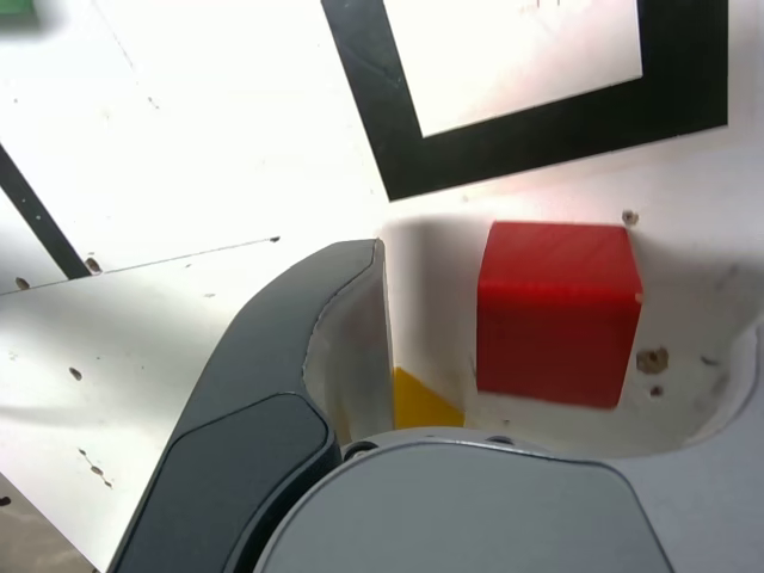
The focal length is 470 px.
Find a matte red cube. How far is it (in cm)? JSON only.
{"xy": [561, 285], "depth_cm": 11.8}
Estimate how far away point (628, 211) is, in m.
0.139
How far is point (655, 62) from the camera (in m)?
0.118
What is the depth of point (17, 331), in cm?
29.1
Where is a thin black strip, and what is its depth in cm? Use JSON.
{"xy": [22, 196], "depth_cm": 22.2}
